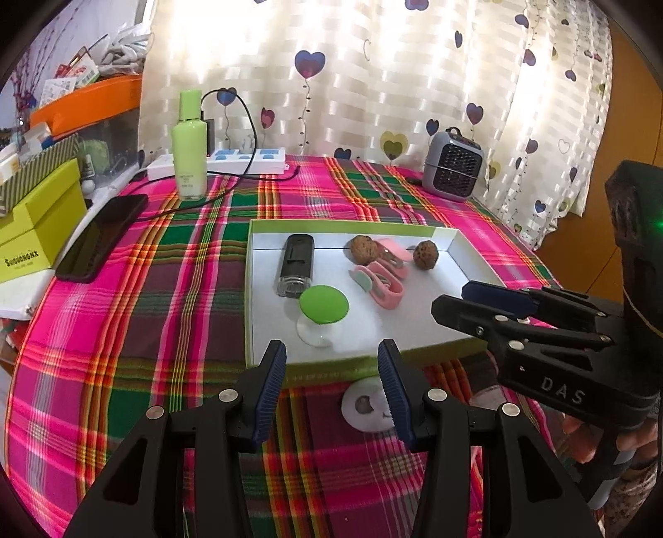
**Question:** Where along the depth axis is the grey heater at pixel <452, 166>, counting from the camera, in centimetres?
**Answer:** around 40.6 cm

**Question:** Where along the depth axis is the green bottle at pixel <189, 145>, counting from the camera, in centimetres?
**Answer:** around 25.0 cm

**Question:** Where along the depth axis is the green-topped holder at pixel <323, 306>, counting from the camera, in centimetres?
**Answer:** around 16.8 cm

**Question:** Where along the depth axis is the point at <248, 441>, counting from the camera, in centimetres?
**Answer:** around 6.3 cm

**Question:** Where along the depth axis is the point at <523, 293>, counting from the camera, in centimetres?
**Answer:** around 13.2 cm

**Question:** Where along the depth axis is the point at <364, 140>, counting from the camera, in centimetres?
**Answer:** around 53.6 cm

